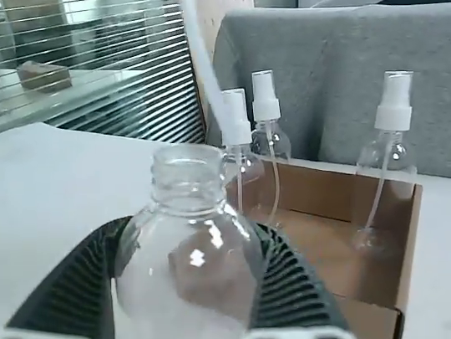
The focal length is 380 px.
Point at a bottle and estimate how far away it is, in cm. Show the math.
Position in the image: (372, 224)
Endpoints: (376, 254), (398, 71)
Size in the image = sqrt((398 - 376)^2 + (254 - 71)^2) = 184 px
True size: about 16.2 cm
Depth = focal length * true size / size in the image = 380 * 16.2 / 184 = 33.5 cm
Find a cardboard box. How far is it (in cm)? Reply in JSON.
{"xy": [368, 285], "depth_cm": 31.6}
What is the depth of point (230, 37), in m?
0.532
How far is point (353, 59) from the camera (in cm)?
45.6
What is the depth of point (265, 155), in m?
0.371
